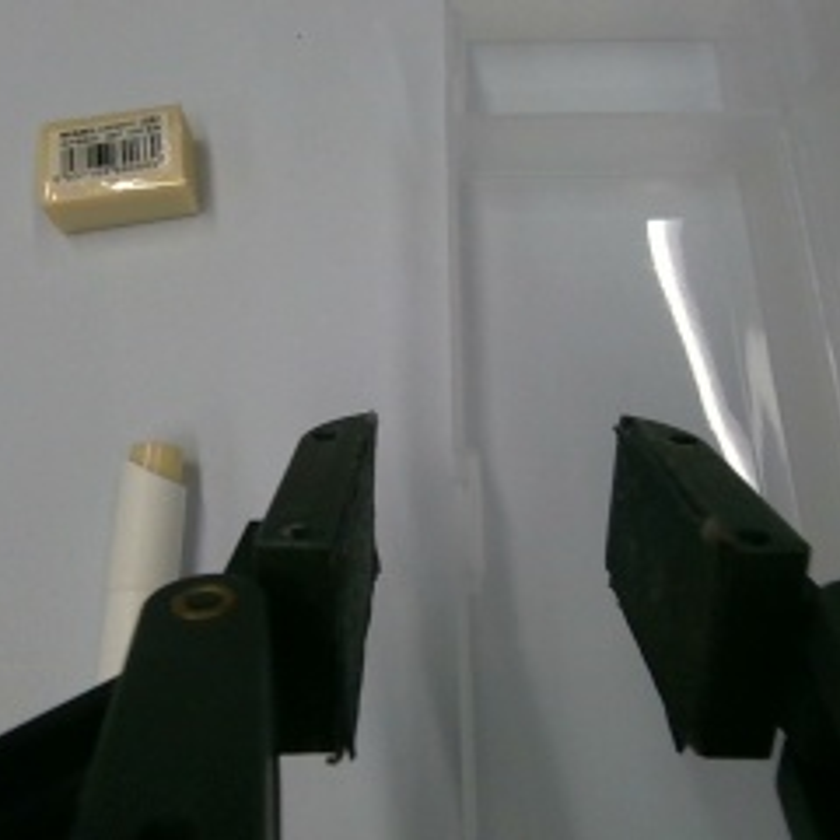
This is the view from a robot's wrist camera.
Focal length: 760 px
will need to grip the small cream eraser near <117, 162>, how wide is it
Just about 0.023 m.

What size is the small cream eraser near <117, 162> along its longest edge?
About 0.033 m.

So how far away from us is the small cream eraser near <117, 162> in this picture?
Around 0.168 m.

